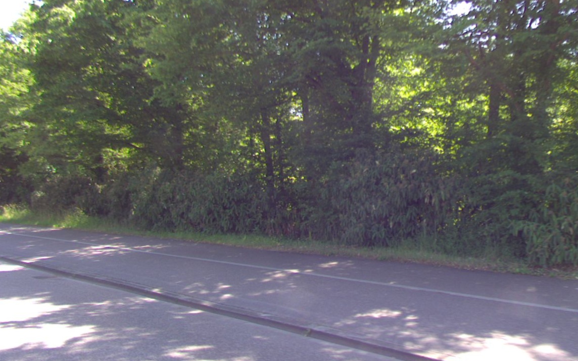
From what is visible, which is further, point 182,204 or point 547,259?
point 182,204

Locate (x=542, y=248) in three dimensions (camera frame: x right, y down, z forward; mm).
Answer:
(4509, 1170, 8505)

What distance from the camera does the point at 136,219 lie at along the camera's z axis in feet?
65.1

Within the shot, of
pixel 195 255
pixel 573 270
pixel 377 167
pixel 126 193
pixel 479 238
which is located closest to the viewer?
pixel 573 270

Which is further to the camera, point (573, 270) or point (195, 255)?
point (195, 255)

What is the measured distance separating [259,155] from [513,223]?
10.6 m

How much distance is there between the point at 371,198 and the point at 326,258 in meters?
1.79

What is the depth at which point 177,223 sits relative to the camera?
1839cm

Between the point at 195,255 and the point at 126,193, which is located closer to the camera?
the point at 195,255

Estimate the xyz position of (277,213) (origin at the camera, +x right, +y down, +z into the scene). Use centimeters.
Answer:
(-32, 103, 1637)

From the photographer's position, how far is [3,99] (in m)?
29.2

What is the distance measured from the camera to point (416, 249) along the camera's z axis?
34.9ft

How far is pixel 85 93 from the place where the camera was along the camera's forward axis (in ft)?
71.8

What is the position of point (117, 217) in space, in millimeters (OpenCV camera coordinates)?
(-7910, 1682, 24668)

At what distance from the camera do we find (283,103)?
16.1 m

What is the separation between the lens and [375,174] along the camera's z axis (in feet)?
38.4

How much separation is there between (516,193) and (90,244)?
1230cm

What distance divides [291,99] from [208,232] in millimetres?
4970

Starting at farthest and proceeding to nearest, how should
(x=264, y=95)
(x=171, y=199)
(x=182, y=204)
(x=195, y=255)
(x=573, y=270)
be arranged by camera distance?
(x=171, y=199), (x=182, y=204), (x=264, y=95), (x=195, y=255), (x=573, y=270)

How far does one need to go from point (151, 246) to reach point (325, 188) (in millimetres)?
5557

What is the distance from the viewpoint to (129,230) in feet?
64.1

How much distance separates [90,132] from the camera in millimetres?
22948

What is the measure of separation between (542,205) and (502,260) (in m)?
1.40
